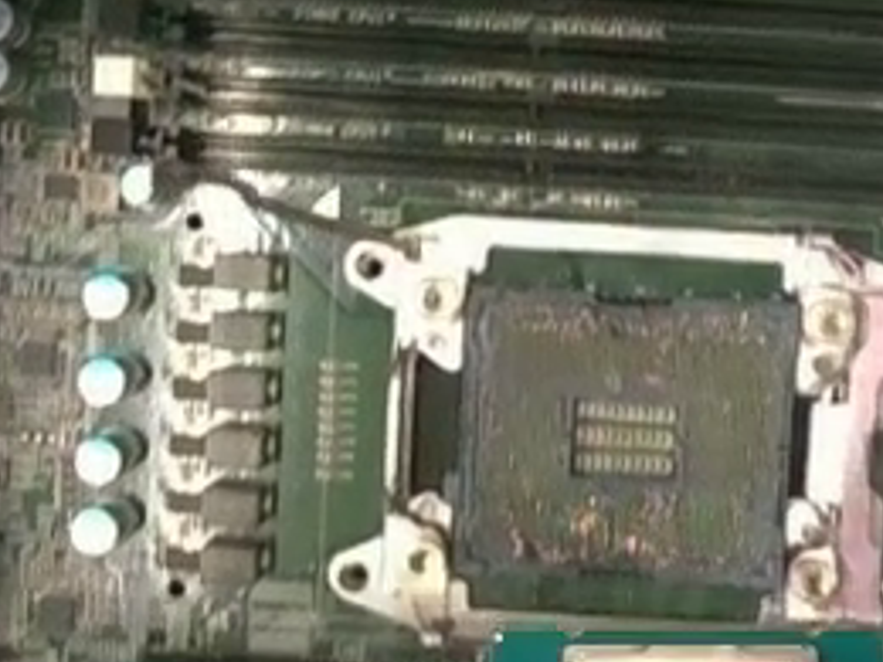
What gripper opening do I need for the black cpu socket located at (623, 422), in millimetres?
Best guess: 59 mm.
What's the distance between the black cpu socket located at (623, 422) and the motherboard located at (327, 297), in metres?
Around 0.058 m.
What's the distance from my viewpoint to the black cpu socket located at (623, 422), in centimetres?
24.3 cm.
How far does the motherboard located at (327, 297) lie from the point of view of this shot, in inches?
I'd estimate 9.6 in.
